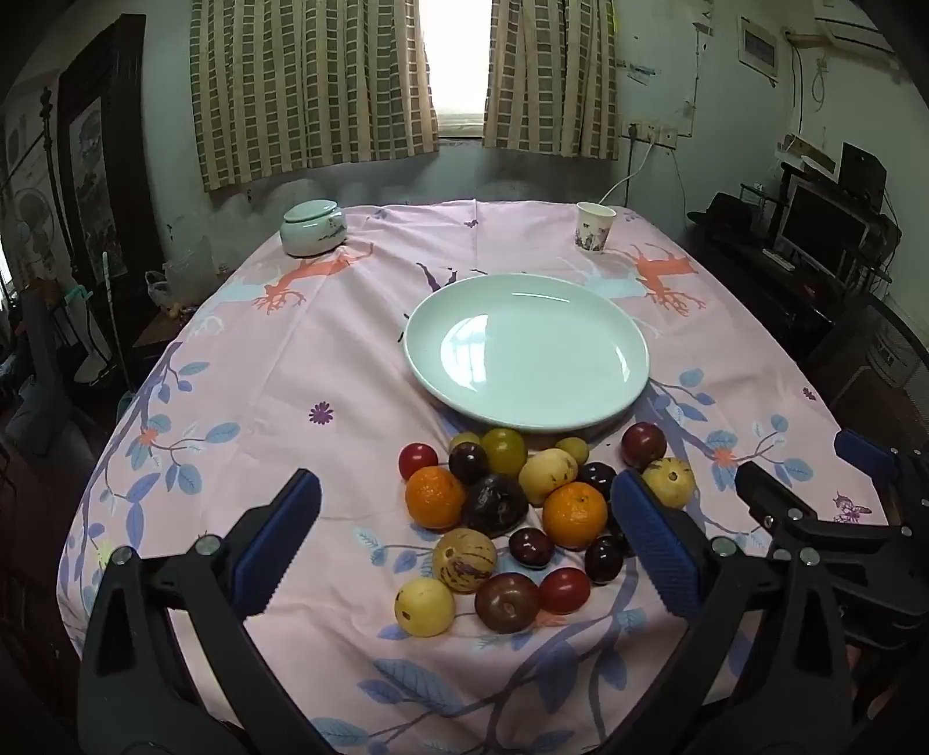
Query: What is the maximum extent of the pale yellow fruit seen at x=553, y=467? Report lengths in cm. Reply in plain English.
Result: The real-world length of the pale yellow fruit seen at x=553, y=467 comes to approximately 4.2 centimetres.
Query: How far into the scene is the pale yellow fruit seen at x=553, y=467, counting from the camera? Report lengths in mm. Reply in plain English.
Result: In camera coordinates, the pale yellow fruit seen at x=553, y=467 has a depth of 232 millimetres.
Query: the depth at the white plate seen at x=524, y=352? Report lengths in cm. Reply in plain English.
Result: The white plate seen at x=524, y=352 sits 38.0 centimetres from the camera.
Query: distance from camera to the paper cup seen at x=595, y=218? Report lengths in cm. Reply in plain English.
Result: Measured from the camera, the paper cup seen at x=595, y=218 is 53.7 centimetres away.
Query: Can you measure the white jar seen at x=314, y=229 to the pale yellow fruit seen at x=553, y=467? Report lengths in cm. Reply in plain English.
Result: The 3D distance between the white jar seen at x=314, y=229 and the pale yellow fruit seen at x=553, y=467 comes to 58.3 centimetres.
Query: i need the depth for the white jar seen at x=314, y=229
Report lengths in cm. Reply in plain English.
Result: From where the picture was taken, the white jar seen at x=314, y=229 is about 58.1 centimetres away.
